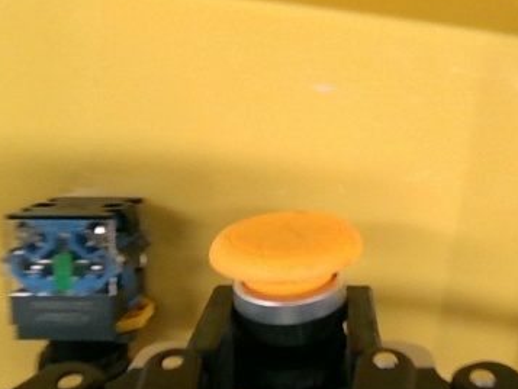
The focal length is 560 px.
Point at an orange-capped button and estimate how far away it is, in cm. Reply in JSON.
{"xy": [283, 251], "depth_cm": 13.5}
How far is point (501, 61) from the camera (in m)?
0.190
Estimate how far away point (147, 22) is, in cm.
19.1
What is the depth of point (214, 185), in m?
0.197
